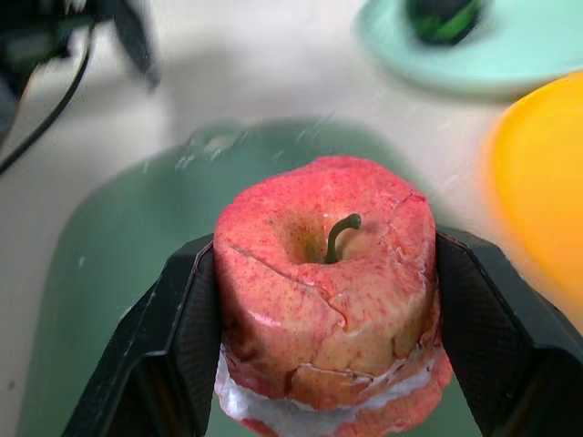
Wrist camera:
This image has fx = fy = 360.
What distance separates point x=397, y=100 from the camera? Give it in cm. 25.5 centimetres.
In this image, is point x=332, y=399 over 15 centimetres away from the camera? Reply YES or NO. NO.
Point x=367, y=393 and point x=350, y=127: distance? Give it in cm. 19.6 centimetres.
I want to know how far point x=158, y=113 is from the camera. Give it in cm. 28.4 centimetres.
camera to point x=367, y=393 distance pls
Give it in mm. 75 millimetres.
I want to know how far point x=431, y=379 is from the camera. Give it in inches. 3.3 inches.
